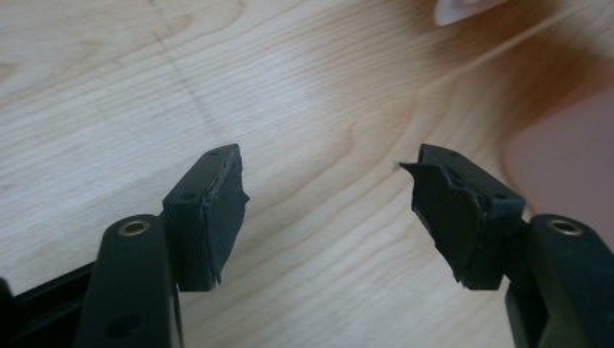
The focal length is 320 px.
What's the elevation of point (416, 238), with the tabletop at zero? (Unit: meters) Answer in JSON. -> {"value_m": 0.000}
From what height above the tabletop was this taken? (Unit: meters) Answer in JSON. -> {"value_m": 0.149}
